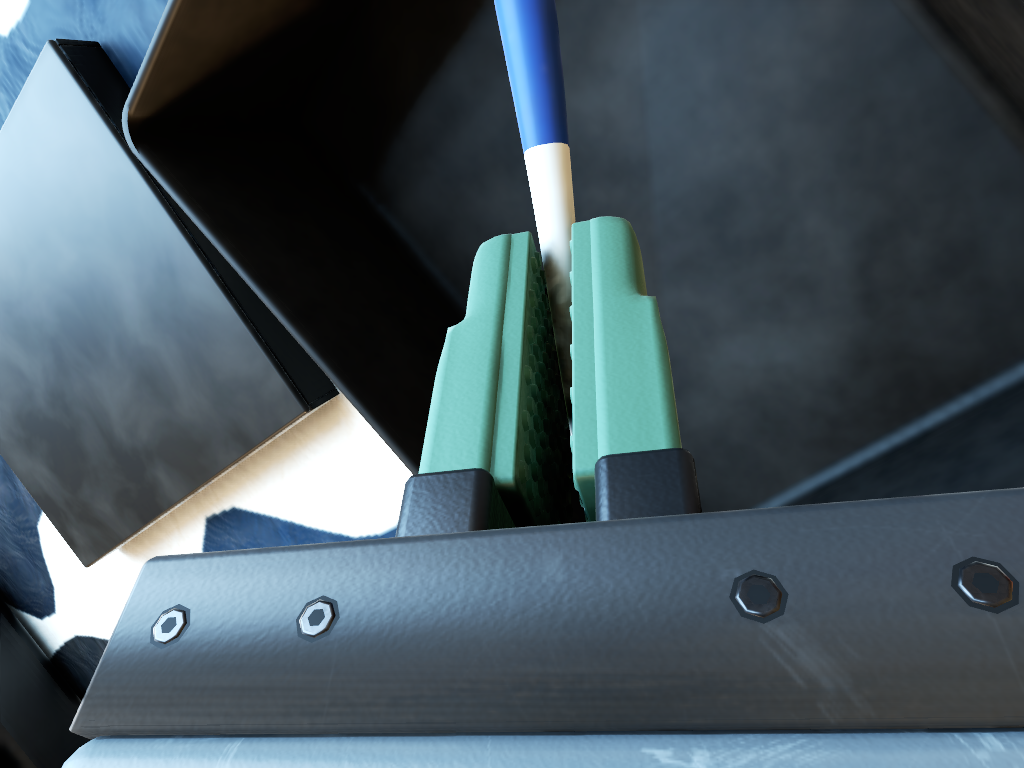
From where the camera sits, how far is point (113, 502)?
1.262 feet

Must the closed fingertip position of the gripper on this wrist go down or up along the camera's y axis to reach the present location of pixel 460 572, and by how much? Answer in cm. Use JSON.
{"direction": "down", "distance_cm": 3.5}

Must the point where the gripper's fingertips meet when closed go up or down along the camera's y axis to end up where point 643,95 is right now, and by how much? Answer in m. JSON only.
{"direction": "up", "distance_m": 0.075}

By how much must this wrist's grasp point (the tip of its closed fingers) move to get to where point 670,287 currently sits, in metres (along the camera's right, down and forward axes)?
(0.043, -0.018, 0.100)

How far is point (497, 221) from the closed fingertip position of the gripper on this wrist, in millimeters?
126

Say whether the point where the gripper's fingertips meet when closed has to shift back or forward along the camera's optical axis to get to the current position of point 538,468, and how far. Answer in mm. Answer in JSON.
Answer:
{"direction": "back", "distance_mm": 36}

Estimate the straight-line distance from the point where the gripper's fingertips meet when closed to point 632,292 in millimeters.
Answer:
31

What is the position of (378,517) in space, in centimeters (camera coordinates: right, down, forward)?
(-6.6, 6.6, 33.3)

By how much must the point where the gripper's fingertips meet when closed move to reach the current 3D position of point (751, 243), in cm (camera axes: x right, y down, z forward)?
(6.5, -2.9, 8.4)

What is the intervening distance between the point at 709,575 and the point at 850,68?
18.1cm

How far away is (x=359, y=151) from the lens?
260 mm

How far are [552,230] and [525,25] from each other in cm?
3.4

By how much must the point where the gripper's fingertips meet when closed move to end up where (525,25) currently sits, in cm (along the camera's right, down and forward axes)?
(-0.9, -4.5, -1.7)

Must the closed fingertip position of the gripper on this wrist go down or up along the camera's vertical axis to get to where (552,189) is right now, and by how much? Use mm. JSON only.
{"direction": "up", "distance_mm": 19}

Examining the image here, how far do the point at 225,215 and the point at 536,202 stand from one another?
5.29 inches

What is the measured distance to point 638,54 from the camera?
208 mm

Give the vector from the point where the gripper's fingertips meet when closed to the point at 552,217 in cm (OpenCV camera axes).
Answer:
(-0.4, -1.4, -1.2)

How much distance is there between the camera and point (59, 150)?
0.30 meters

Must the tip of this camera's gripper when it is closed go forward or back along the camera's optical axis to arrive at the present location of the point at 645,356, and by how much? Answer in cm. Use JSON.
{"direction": "back", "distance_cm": 4.0}

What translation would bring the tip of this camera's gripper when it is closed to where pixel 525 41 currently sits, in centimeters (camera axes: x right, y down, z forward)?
(-0.9, -4.3, -1.6)
